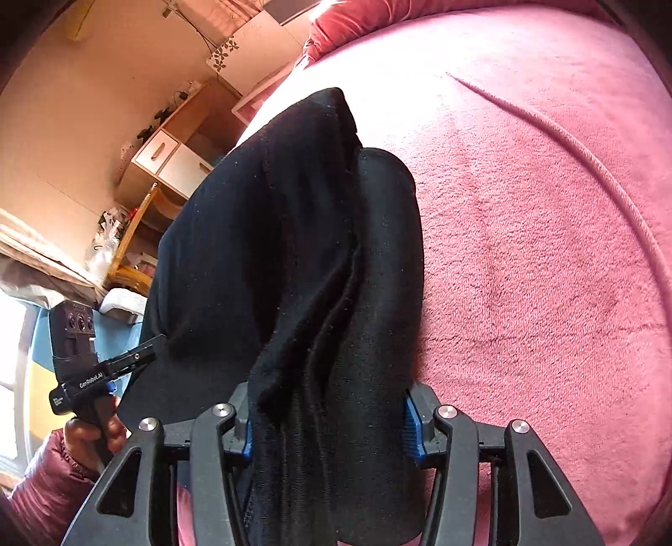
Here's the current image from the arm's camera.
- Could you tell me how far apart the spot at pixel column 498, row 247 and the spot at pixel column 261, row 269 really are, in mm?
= 142
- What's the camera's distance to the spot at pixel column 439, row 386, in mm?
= 121
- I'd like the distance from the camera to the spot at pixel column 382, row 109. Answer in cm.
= 25.1
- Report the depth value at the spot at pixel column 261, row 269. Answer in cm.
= 15.0
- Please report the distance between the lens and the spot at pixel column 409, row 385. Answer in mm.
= 106
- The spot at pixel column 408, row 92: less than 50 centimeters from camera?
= Yes.
